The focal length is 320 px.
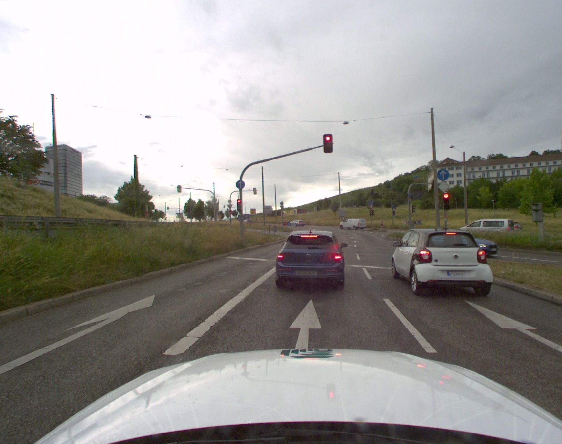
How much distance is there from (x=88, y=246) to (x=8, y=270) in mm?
3399

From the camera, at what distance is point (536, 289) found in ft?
21.5

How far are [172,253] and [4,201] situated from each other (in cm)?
2514

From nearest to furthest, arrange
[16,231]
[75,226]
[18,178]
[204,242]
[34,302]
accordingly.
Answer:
1. [34,302]
2. [16,231]
3. [75,226]
4. [204,242]
5. [18,178]

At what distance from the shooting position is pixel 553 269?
10.2 meters

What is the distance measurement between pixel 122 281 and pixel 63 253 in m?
1.50

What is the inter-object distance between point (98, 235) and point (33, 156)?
41931 millimetres

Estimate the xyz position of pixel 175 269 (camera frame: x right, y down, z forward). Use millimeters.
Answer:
(-3577, 1636, 11180)

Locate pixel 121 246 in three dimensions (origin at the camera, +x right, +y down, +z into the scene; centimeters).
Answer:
(-470, 74, 979)

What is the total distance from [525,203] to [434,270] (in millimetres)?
41702

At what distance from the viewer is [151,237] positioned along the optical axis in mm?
11672

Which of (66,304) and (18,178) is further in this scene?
(18,178)

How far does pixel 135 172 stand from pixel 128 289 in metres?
47.4

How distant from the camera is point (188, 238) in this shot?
544 inches

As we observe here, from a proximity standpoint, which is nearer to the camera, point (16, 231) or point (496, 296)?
point (496, 296)

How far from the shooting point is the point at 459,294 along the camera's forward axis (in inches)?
269

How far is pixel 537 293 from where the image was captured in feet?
21.3

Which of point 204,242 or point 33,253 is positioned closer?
point 33,253

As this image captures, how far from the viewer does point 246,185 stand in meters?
21.4

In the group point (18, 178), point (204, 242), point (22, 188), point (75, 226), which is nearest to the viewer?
point (75, 226)

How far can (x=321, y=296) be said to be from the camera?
736cm

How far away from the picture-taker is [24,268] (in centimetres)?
706

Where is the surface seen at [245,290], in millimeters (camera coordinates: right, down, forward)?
(-827, 1639, 7689)
